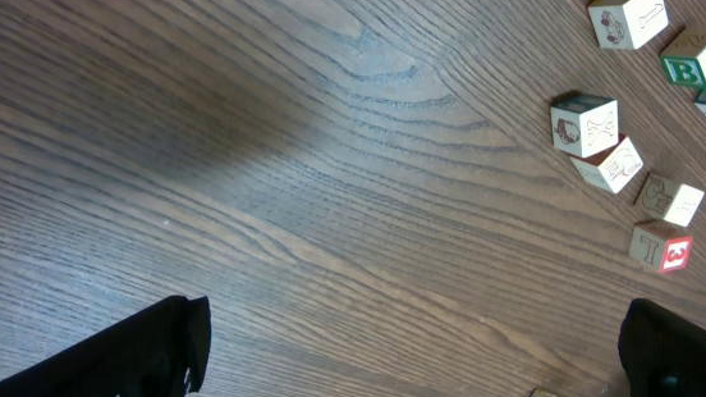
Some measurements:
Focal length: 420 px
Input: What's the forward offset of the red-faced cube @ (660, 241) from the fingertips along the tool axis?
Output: approximately 8.0in
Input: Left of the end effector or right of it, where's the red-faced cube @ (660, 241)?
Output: right
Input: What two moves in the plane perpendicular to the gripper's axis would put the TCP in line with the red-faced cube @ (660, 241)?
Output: 8.2in right; 4.7in down
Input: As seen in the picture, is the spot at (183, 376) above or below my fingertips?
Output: below
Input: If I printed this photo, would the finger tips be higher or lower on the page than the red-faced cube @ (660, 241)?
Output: lower
